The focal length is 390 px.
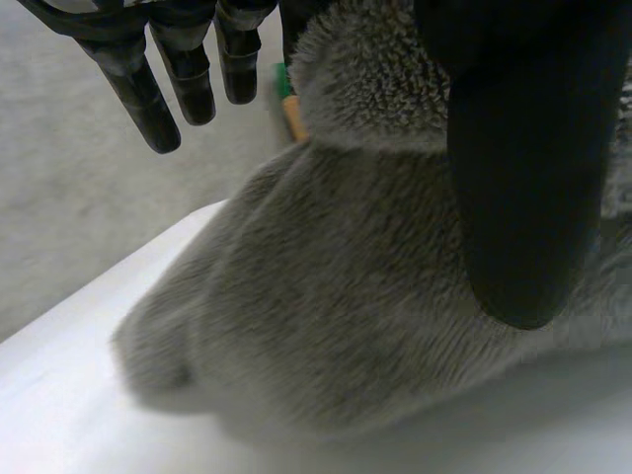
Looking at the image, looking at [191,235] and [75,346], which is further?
[191,235]

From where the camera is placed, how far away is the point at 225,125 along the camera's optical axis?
41.15 inches

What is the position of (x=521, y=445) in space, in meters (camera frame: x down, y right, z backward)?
(0.083, 0.082, -0.155)

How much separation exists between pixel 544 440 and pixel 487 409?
2.6cm

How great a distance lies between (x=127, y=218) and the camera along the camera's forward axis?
747 millimetres

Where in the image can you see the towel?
[337,297]

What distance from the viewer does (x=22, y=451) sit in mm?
253

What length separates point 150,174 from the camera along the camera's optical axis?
81.1 cm

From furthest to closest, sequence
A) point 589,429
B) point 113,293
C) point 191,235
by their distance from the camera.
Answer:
point 191,235 → point 113,293 → point 589,429

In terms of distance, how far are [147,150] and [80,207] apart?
20.2 cm

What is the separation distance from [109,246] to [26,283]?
0.15 meters

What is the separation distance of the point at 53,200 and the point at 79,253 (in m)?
0.10

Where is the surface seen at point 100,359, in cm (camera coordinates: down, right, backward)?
(10.6, -19.2, -34.1)

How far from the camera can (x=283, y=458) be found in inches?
7.19

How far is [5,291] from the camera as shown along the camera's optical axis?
1.824 feet

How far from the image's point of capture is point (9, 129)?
0.60 meters

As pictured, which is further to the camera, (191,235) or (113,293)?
(191,235)

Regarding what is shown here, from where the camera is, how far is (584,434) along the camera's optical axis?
0.15 meters
